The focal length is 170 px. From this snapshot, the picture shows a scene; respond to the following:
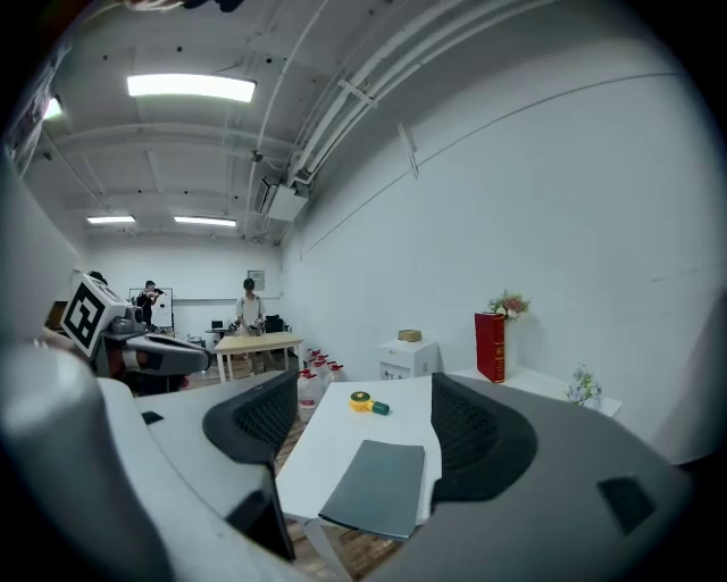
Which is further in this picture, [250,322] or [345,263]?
[250,322]

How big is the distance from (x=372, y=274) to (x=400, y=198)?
73.4 centimetres

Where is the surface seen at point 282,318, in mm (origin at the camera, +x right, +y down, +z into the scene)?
(-2284, 970, 4668)

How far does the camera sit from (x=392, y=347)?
3.365ft

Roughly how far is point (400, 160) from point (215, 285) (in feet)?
16.124

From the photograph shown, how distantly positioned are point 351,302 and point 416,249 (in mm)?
977

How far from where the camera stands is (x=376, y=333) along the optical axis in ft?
5.179

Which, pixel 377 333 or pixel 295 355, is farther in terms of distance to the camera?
pixel 295 355

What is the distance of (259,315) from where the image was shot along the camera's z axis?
2.778 m

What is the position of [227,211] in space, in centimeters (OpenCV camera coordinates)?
(-301.6, -165.7, 313.5)

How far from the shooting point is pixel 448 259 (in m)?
1.032

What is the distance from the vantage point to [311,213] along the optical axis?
2972mm

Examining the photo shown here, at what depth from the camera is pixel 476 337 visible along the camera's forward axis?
2.287ft

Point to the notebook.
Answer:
(381, 488)

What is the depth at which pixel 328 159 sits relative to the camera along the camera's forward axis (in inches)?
94.71

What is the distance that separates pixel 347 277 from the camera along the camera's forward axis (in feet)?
6.526

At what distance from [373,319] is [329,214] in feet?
5.486

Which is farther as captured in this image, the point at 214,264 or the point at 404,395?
the point at 214,264
